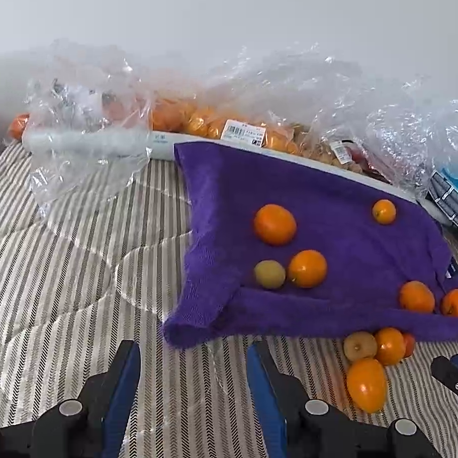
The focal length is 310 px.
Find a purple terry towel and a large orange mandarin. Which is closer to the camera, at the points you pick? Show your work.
Purple terry towel: pixel (372, 258), depth ≈ 30.2 cm
Large orange mandarin: pixel (274, 223), depth ≈ 26.8 cm
Comparison: 26.8 < 30.2
Closer to the camera: large orange mandarin
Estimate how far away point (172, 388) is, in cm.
18.9
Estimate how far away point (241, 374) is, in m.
0.202
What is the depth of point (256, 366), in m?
0.101
